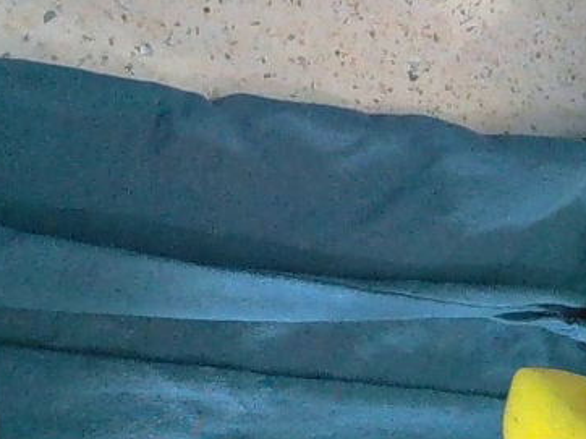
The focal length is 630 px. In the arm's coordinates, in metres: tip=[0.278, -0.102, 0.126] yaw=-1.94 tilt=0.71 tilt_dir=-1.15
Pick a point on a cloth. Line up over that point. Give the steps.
Cloth: pixel (250, 318)
Spot straight below the gripper: (58, 284)
Gap right in the image ≈ 0.071 m
Gap up in the image ≈ -0.019 m
Image right, in the arm's axes = (cos(yaw), sin(yaw)) = (cos(-1.94), sin(-1.94)) = (-0.361, -0.933)
Image up, in the arm's axes = (-sin(yaw), cos(yaw)) = (0.933, -0.361)
Move = gap right × image right + gap up × image up = 0.071 × (-0.361, -0.933) + (-0.019) × (0.933, -0.361) = (-0.043, -0.059) m
New position = tip + move = (0.278, -0.102) + (-0.043, -0.059) = (0.235, -0.161) m
Length of the move = √((-0.043)² + (-0.059)²) = 0.073 m
Lined up already (within 0.02 m)? 0.073 ≥ 0.02, so no
